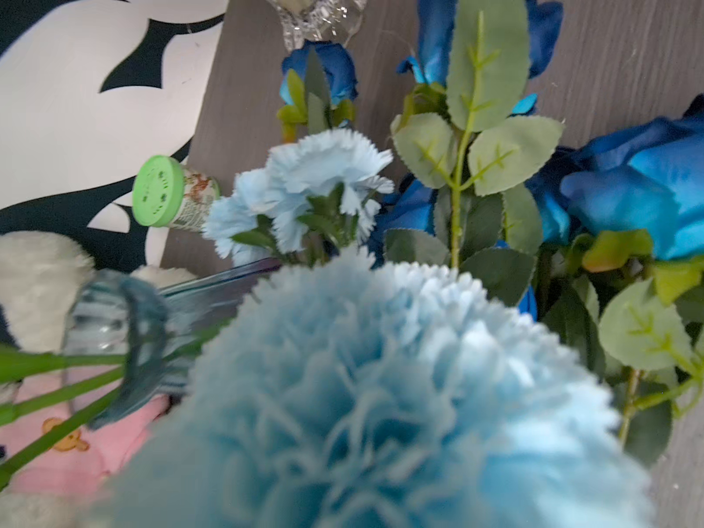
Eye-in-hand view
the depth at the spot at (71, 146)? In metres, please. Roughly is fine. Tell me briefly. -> Around 0.32 m.
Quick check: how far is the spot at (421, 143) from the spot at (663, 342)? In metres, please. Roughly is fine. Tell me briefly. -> Close to 0.12 m.
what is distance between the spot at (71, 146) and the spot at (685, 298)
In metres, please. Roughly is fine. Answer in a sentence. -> That's roughly 0.48 m.
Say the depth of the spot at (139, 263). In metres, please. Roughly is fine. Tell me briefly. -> Maybe 0.39 m.
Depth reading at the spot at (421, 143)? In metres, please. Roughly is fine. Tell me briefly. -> 0.13 m, roughly.
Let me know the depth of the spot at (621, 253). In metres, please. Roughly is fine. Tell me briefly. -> About 0.10 m from the camera.
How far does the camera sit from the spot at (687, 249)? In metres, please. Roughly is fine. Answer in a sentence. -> I'd estimate 0.09 m.
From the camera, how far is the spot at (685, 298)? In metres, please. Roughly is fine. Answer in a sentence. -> The spot at (685, 298) sits about 0.10 m away.
